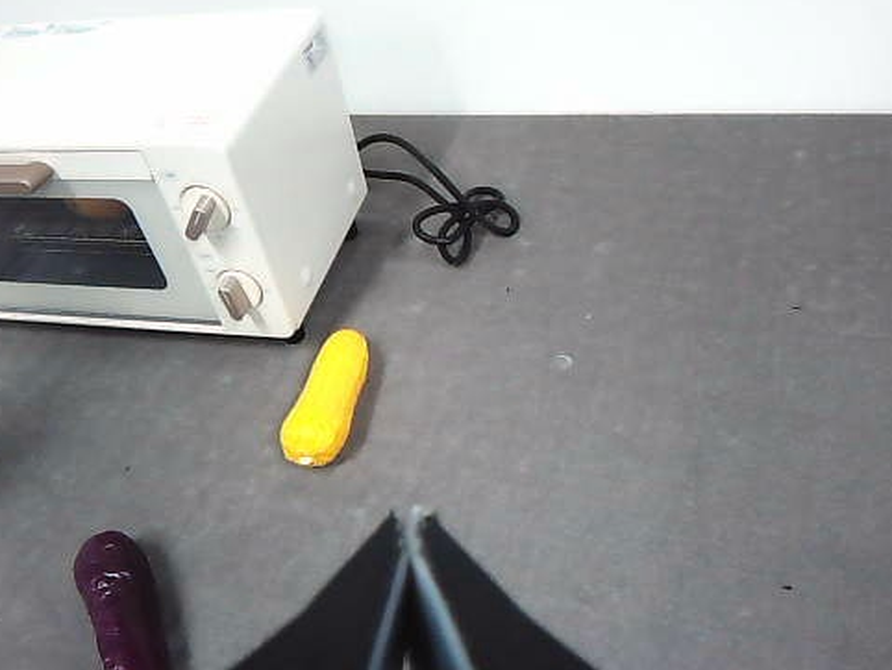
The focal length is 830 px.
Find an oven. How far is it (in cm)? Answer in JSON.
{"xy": [160, 100], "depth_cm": 60.5}
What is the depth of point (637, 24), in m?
0.81
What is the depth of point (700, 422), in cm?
58.4
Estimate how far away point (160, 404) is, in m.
0.68
